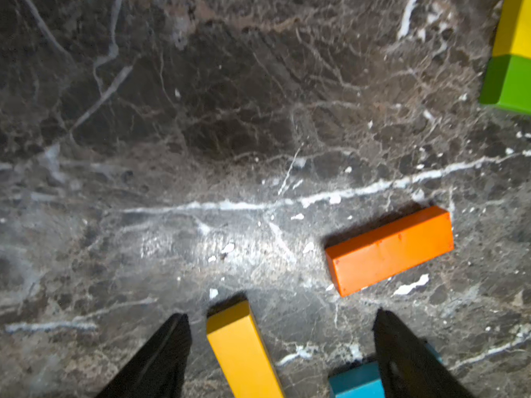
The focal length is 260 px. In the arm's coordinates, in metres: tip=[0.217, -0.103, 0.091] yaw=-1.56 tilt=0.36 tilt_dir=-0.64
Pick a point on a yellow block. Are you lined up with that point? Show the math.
Yellow block: at (233, 336)
Going straight down, the gripper lands at: (251, 234)
Offset right in the picture ≈ -0.014 m
Offset up in the picture ≈ -0.057 m
Picture right, in the arm's axes = (cos(yaw), sin(yaw)) = (cos(-1.56), sin(-1.56)) = (0.011, -1.000)
Picture up, in the arm's axes = (-sin(yaw), cos(yaw)) = (1.000, 0.011)
Move = offset right · picture right + offset up · picture up = -0.014 · (0.011, -1.000) + (-0.057) · (1.000, 0.011) = (-0.057, 0.013) m
Target = tip + move = (0.217, -0.103) + (-0.057, 0.013) = (0.160, -0.090) m
Distance to move = √((-0.057)² + 0.013²) = 0.058 m
Lined up (within 0.02 m)? 0.058 ≥ 0.02, so no
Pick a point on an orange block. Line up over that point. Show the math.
Orange block: at (416, 238)
Going straight down, the gripper lands at: (251, 234)
Offset right in the picture ≈ 0.111 m
Offset up in the picture ≈ -0.007 m
Picture right, in the arm's axes = (cos(yaw), sin(yaw)) = (cos(-1.56), sin(-1.56)) = (0.011, -1.000)
Picture up, in the arm's axes = (-sin(yaw), cos(yaw)) = (1.000, 0.011)
Move = offset right · picture right + offset up · picture up = 0.111 · (0.011, -1.000) + (-0.007) · (1.000, 0.011) = (-0.006, -0.111) m
Target = tip + move = (0.217, -0.103) + (-0.006, -0.111) = (0.211, -0.214) m
Distance to move = √((-0.006)² + (-0.111)²) = 0.111 m
Lined up before moving (within 0.02 m)? 0.111 ≥ 0.02, so no
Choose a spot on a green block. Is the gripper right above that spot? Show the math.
Green block: at (526, 86)
Going straight down, the gripper lands at: (251, 234)
Offset right in the picture ≈ 0.180 m
Offset up in the picture ≈ 0.087 m
Picture right, in the arm's axes = (cos(yaw), sin(yaw)) = (cos(-1.56), sin(-1.56)) = (0.011, -1.000)
Picture up, in the arm's axes = (-sin(yaw), cos(yaw)) = (1.000, 0.011)
Move = offset right · picture right + offset up · picture up = 0.180 · (0.011, -1.000) + 0.087 · (1.000, 0.011) = (0.089, -0.179) m
Target = tip + move = (0.217, -0.103) + (0.089, -0.179) = (0.306, -0.282) m
Distance to move = √(0.089² + (-0.179)²) = 0.200 m
Lined up (within 0.02 m)? 0.200 ≥ 0.02, so no
